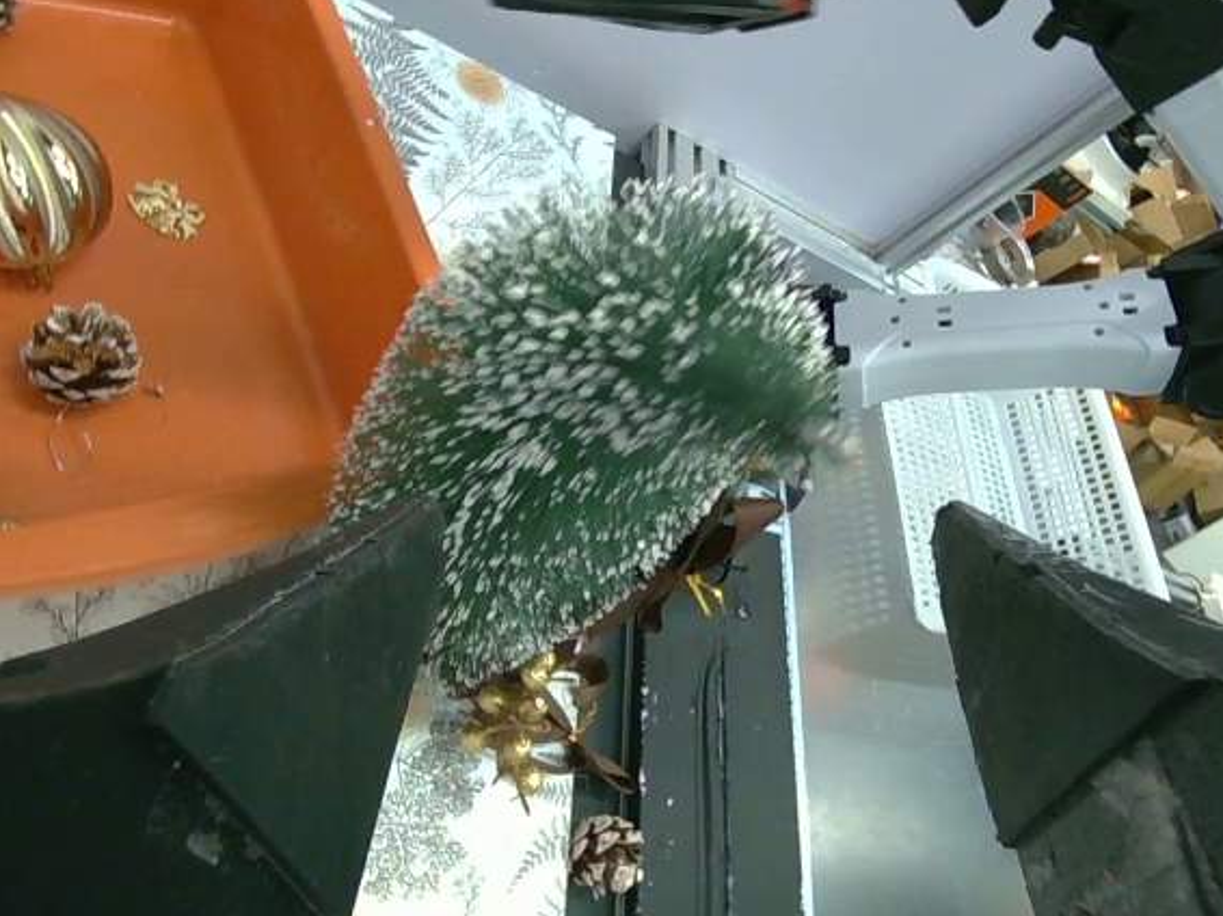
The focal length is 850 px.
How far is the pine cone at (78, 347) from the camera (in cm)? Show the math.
Physical size ~ 4.5 cm
Endpoints: (76, 308), (83, 405)
Apparent size = sqrt((83 - 76)**2 + (405 - 308)**2) = 97 px
Distance from the camera = focal length * physical size / apparent size = 850 * 4.5 / 97 = 39.4 cm
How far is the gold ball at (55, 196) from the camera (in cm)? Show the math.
Physical size ~ 6.8 cm
Endpoints: (55, 111), (55, 264)
Apparent size = 264 - 111 = 153 px
Distance from the camera = focal length * physical size / apparent size = 850 * 6.8 / 153 = 37.8 cm
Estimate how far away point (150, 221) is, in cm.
44.6
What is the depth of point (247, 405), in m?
0.437
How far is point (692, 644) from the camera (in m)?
0.547
